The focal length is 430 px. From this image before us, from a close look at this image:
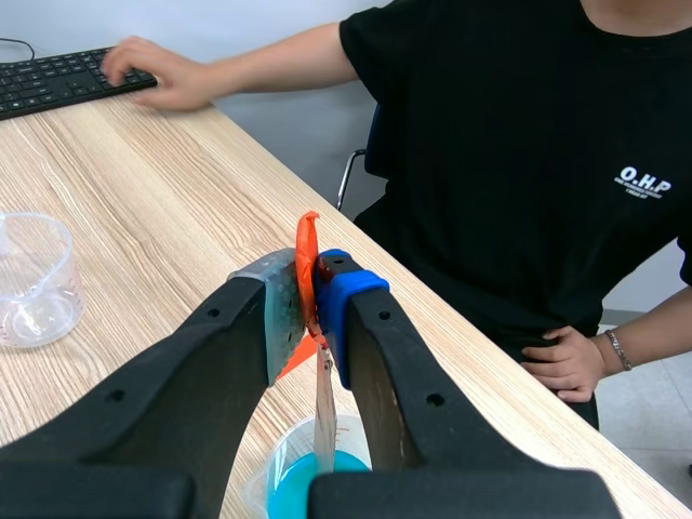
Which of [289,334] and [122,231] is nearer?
[289,334]

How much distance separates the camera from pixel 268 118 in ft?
2.76

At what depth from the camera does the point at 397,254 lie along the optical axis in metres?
0.67

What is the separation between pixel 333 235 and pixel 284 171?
129 millimetres

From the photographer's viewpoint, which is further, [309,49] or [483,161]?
[309,49]

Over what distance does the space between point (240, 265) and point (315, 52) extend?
35.0 centimetres

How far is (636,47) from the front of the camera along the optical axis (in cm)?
40.8

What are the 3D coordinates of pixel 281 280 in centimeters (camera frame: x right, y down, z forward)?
(-1.8, 0.6, 11.0)

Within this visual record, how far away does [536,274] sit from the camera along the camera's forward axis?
0.56 m

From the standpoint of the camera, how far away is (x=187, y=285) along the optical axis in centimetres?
43.2

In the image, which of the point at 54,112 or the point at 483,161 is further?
the point at 54,112

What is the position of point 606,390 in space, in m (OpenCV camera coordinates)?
(0.828, 0.437, 1.369)

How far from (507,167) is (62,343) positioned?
0.50m

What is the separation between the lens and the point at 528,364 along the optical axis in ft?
1.95

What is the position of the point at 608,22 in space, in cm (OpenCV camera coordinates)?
(25.4, -23.4, 41.5)

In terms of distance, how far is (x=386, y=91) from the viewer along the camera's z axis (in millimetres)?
607

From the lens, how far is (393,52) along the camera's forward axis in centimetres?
56.5

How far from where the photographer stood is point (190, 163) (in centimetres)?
55.4

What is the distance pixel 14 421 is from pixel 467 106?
1.780ft

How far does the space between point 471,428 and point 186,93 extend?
2.112 feet

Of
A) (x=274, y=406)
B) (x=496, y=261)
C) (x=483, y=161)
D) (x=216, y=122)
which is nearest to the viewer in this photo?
(x=274, y=406)

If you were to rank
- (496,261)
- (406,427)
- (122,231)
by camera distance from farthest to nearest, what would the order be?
(496,261), (122,231), (406,427)

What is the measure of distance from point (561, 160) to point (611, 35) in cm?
12.9
